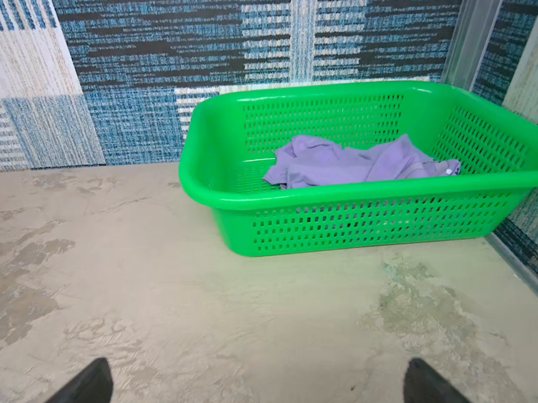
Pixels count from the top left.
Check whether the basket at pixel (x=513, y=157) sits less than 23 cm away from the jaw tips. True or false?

false

